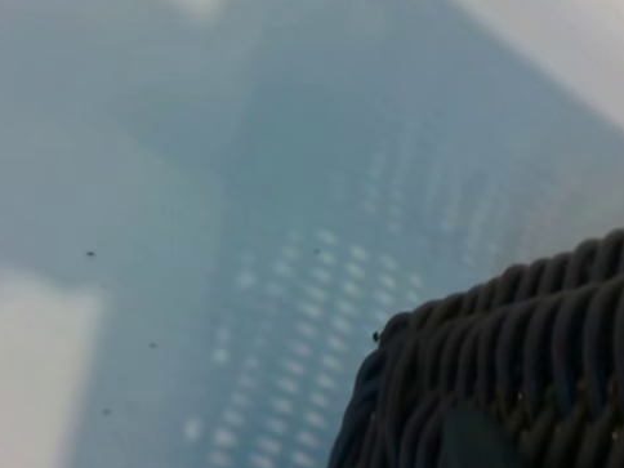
In the actual world, the spot at [62, 254] is how far from the spot at [13, 136] (meters)? Round it. Number only.
0.04

In the actual world, the spot at [31, 270] is how far from the spot at [125, 388] (meters)? Round it. Number only.
0.05

What's the range from the camera to the spot at [13, 199] (meters)? Round it. Number only.
0.21

Please report the distance between the lens and the spot at [62, 254]. In meters, please. Round it. Number only.
0.21

How much distance separates the camera from the spot at [31, 270] (meters)? Round it. Number only.
0.21

From the camera, how far is the spot at [125, 388] (meters)? Round it. Number only.
0.22

Work out how far the spot at [14, 215] is from the camera's viewpoint. In meters, please. Round it. Number only.
0.21

